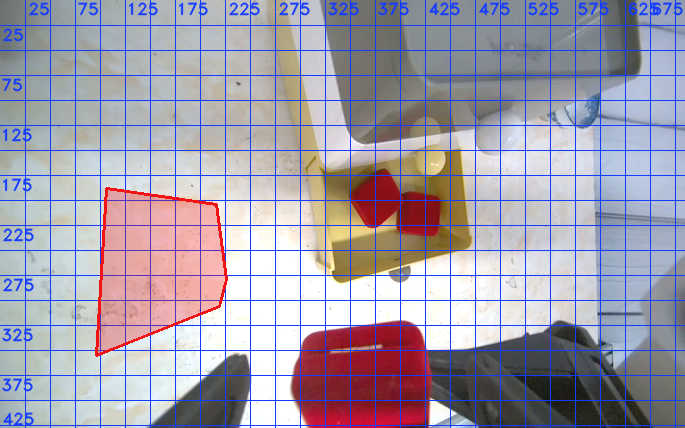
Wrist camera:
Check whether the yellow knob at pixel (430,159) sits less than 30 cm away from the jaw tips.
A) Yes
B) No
A
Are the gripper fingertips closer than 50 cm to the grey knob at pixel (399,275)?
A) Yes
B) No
A
